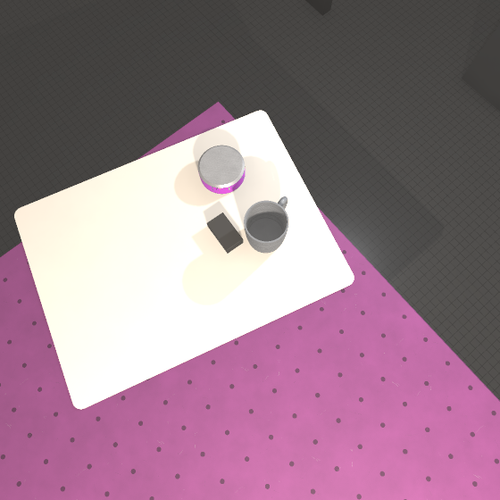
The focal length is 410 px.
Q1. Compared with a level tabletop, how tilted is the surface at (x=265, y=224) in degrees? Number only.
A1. 0

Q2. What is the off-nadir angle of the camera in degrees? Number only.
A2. 16

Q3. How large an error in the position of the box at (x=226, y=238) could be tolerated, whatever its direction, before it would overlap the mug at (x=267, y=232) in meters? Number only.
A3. 0.007

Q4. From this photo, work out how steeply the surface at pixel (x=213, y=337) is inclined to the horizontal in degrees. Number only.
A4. 0

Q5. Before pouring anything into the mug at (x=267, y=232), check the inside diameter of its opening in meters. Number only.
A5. 0.067

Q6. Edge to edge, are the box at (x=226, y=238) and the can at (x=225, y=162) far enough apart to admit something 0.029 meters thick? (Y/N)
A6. Y

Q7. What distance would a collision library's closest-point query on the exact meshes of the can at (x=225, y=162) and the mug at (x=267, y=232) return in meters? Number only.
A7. 0.068

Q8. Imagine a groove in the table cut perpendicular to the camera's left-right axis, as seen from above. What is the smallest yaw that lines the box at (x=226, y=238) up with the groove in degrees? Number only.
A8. 32

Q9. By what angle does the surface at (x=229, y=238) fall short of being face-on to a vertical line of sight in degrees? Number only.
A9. 0

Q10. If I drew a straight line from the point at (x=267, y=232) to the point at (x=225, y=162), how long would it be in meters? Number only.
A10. 0.146

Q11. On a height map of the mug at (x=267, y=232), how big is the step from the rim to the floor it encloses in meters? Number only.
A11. 0.068

